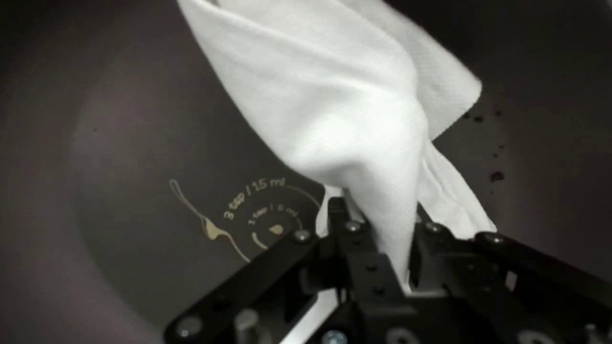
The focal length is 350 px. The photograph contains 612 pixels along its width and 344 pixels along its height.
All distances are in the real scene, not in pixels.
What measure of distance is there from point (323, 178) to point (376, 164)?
0.075 feet

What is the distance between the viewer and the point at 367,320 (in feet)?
0.257

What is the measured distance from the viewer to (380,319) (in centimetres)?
7.7

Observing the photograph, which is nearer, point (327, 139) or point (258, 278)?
point (258, 278)

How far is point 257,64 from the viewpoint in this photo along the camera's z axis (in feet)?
0.426

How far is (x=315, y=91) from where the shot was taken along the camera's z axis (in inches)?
5.16

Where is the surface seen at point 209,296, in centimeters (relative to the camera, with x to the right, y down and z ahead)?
(-2.5, 3.2, 9.1)

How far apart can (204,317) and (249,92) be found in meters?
0.084

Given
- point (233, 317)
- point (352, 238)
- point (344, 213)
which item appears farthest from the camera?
point (344, 213)

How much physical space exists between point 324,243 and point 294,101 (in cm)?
5.4

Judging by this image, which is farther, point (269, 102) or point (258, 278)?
point (269, 102)

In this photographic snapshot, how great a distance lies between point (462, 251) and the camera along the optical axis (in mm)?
114

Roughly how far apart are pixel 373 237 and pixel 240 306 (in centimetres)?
5.8

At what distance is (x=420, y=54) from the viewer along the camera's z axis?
0.146 metres

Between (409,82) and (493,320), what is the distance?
0.294ft

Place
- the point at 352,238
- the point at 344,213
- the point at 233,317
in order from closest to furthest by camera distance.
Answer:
the point at 233,317 → the point at 352,238 → the point at 344,213

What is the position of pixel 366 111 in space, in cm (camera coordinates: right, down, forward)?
(2.2, -2.3, 13.1)

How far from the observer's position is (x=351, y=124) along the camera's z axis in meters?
0.131

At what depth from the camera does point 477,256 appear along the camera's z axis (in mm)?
105

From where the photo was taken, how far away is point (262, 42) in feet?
0.415

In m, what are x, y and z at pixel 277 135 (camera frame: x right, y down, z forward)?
(-0.012, -0.015, 0.138)

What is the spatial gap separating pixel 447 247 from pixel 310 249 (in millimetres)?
46
